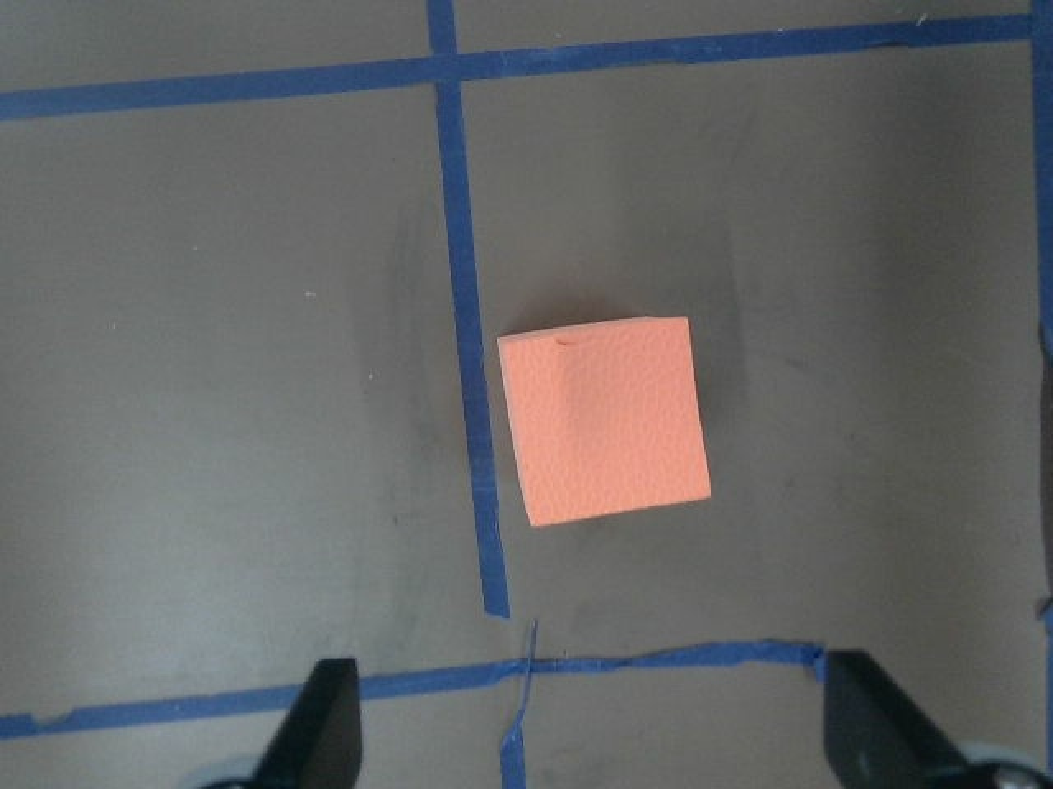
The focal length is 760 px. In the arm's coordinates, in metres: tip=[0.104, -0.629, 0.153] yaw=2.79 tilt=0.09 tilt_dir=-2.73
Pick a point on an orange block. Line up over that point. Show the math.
Orange block: pixel (601, 395)
Going straight down, the gripper lands at: (539, 524)
Error right in the image ≈ 0.017 m
Error up in the image ≈ 0.054 m
Image right, in the arm's axes = (cos(yaw), sin(yaw)) = (cos(2.79), sin(2.79)) = (-0.939, 0.344)
Image up, in the arm's axes = (-sin(yaw), cos(yaw)) = (-0.344, -0.939)
Move = error right × image right + error up × image up = 0.017 × (-0.939, 0.344) + 0.054 × (-0.344, -0.939) = (-0.035, -0.045) m
Goal = tip + move = (0.104, -0.629) + (-0.035, -0.045) = (0.069, -0.674) m
Length of the move = √((-0.035)² + (-0.045)²) = 0.057 m
Lined up before the move (within 0.02 m)? 0.057 ≥ 0.02, so no
